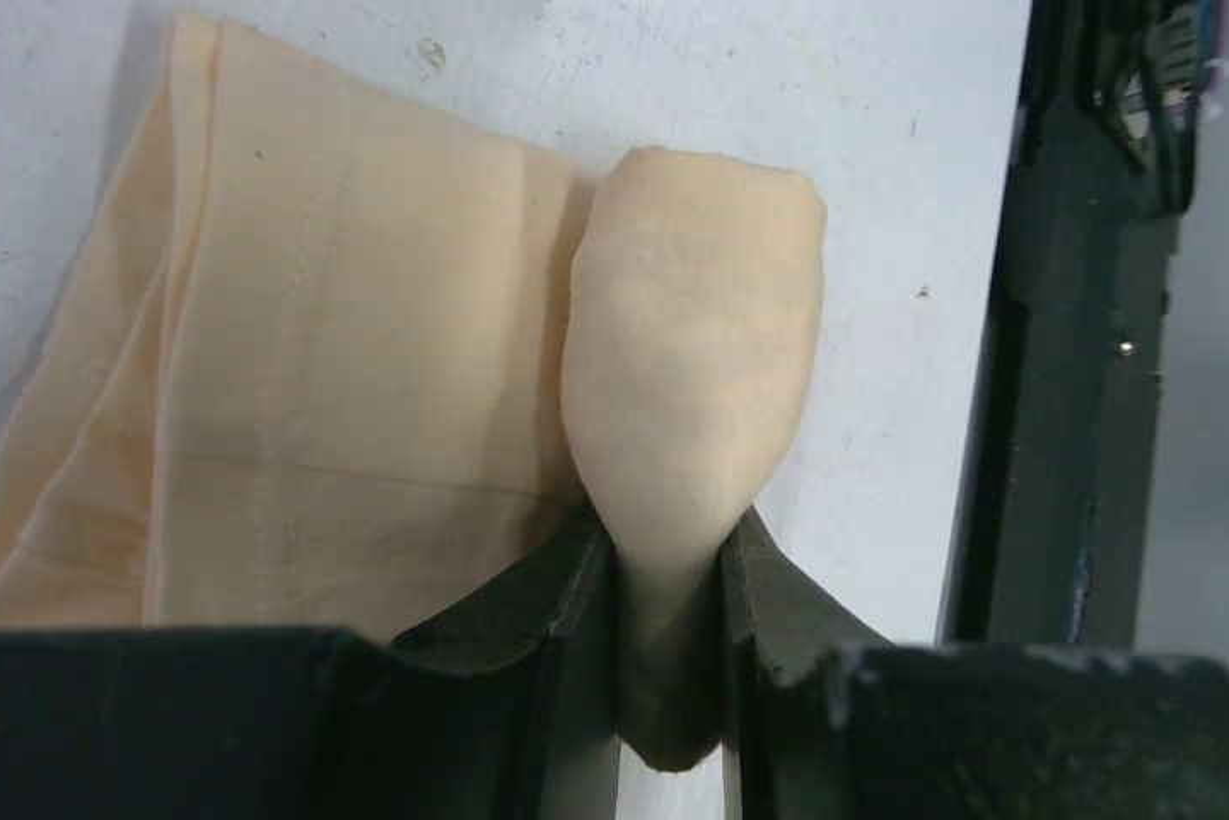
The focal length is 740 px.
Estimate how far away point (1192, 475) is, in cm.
39.9
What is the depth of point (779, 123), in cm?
18.8
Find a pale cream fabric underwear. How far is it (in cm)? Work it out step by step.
Pixel: (285, 460)
Opposite edges: (58, 312), (755, 493)
Span in the image = sqrt((755 - 58)^2 + (493 - 312)^2) = 720 px
True span ≈ 10.0 cm
Distance = focal length * true span / span in the image = 740 * 10.0 / 720 = 10.3 cm
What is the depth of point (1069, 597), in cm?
29.8
